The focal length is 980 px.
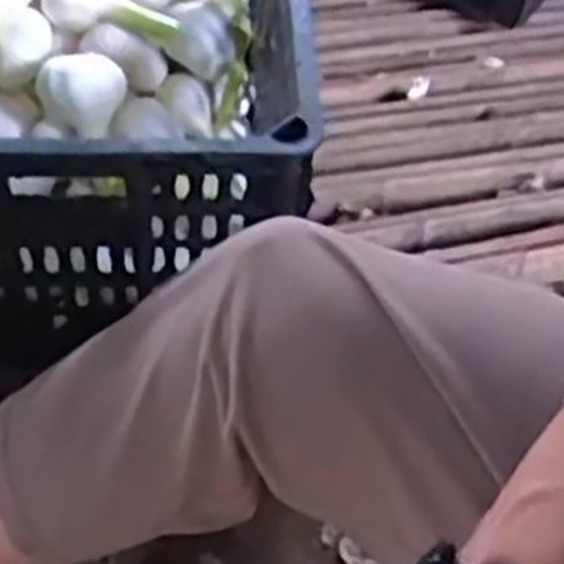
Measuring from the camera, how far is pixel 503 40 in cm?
103.4

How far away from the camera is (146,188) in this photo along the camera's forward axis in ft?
1.904

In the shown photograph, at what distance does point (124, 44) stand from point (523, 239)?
1.202 feet

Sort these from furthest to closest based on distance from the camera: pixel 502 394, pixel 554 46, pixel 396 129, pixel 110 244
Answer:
pixel 554 46
pixel 396 129
pixel 110 244
pixel 502 394

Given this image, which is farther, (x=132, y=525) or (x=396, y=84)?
(x=396, y=84)

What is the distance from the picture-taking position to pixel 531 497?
362 millimetres

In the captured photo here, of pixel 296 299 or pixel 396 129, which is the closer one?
pixel 296 299

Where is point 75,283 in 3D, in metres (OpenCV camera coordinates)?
(-0.137, 0.001, 0.651)

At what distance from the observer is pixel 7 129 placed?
0.736m

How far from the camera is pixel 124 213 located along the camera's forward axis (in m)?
0.598

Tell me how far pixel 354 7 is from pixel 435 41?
3.82 inches

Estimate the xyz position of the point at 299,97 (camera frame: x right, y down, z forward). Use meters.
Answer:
(0.010, -0.112, 0.592)

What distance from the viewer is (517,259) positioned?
2.741 feet

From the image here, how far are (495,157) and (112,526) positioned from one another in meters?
0.534

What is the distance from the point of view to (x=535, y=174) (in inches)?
35.90

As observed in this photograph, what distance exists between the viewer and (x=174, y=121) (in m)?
0.749

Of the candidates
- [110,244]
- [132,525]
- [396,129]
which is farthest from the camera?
[396,129]

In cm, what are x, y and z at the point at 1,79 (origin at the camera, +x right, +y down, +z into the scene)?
(-20.9, -15.1, 72.4)

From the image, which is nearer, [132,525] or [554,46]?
[132,525]

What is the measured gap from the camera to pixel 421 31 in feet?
3.394

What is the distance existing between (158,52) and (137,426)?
0.341 meters

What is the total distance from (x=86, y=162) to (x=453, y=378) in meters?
0.243
